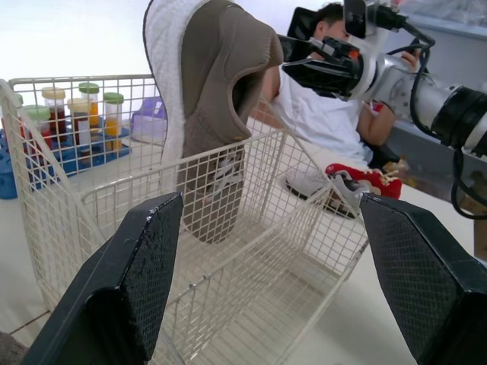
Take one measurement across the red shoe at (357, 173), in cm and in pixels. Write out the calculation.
Actual size: about 14.7 cm
Edge pixels: (333, 164), (400, 190)
Size in pixels = sqrt((400 - 333)^2 + (190 - 164)^2) = 72 px
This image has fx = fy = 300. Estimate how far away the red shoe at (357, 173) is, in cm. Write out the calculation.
Distance from the camera = focal length * actual size / size in pixels = 300 * 14.7 / 72 = 61.2 cm
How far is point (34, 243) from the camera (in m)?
0.253
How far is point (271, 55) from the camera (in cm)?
25.4
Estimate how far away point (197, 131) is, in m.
0.295
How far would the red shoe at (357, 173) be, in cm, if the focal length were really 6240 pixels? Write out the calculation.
Distance from the camera = focal length * actual size / size in pixels = 6240 * 14.7 / 72 = 1274.0 cm
